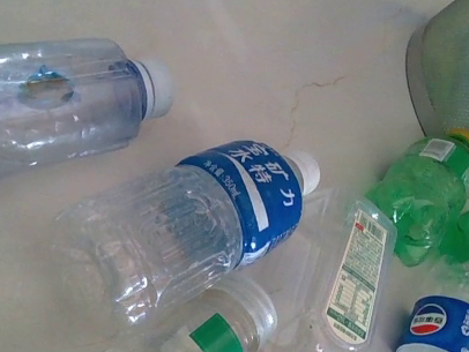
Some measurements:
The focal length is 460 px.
Which way along the image's horizontal axis does the blue-labelled bottle located at (144, 244) need to go to meet the green bottle located at (425, 188)? Reply with left or right. Right
To land on the blue-labelled bottle located at (144, 244), should the green bottle located at (425, 188) move up or down on screen? Down
Which way does the green bottle located at (425, 188) need to move relative to the camera to reach the blue-labelled bottle located at (144, 244), farther or closer? Closer
Is the blue-labelled bottle located at (144, 244) too wide to fit between the fingers when they open to 0.039 m? (yes/no) Yes
